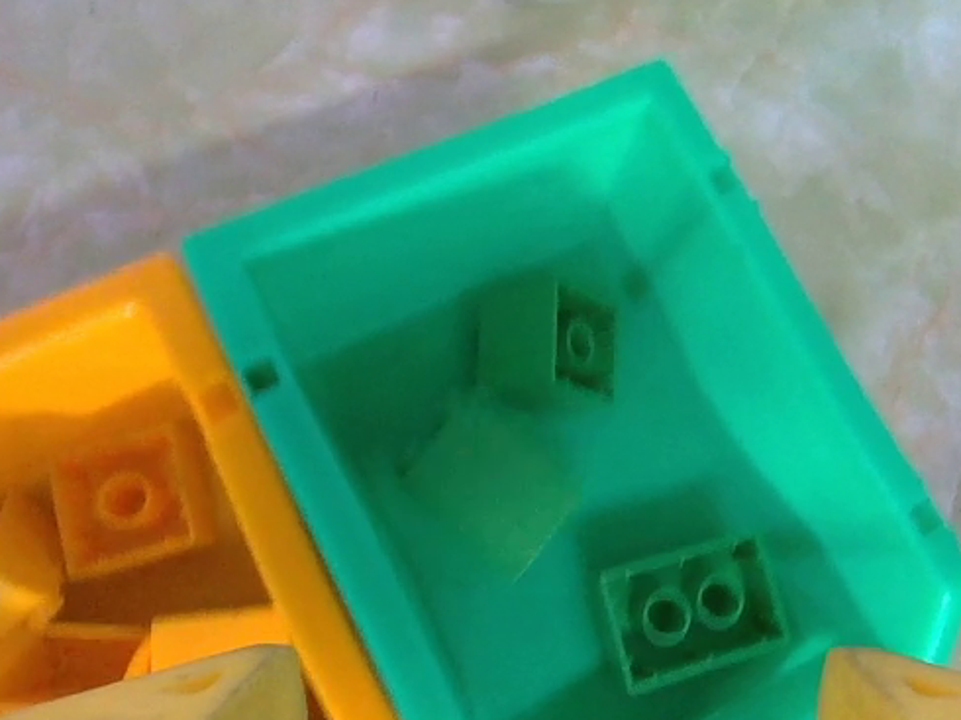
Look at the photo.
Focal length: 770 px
### If you covered the half of the photo that does show the green plastic brick @ column 693, row 611, which half would stay visible, right or left?
A) left B) right
A)

### Would pulling the green plastic brick @ column 693, row 611 to the right bring it closer to the centre of the photo?
A) yes B) no
B)

### Assuming grippers parked at each side edge of the image and the closer one picks things up, will the right gripper pick up the orange bin @ column 73, row 405?
A) yes B) no
B)

